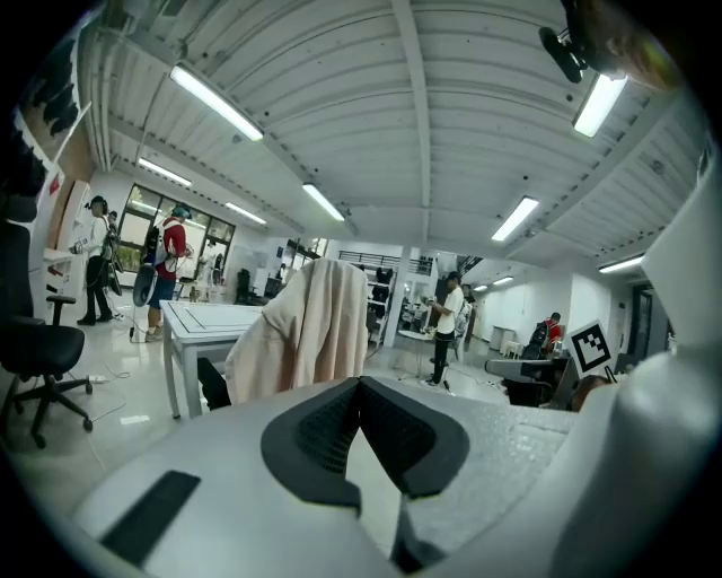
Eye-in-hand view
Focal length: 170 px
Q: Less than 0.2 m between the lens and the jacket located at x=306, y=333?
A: No
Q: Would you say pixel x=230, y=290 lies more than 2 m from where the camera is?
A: Yes
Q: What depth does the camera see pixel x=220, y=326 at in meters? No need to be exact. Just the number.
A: 0.7
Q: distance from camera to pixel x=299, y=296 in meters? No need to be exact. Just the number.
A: 0.5
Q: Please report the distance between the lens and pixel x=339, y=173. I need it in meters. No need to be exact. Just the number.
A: 2.4
